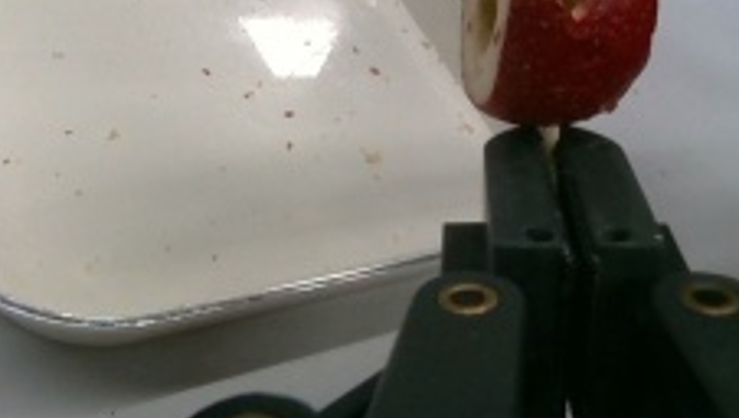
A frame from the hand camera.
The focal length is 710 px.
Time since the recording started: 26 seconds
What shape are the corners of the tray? The tray's visible near corner is rounded.
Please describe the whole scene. A black gripper with its jaws close together reaches in from the bottom right, with a red-skinned, pale-sided object just beyond its tips. To the left is a shiny white tray scattered with small brown and reddish specks. Everything is above a plain, pale surface.
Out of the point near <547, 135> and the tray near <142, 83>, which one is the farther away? tray
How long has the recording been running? 26 seconds
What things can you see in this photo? There is a black gripper, a red and pale piece of what looks like food, and a white tray with small specks on it, all over a pale surface.
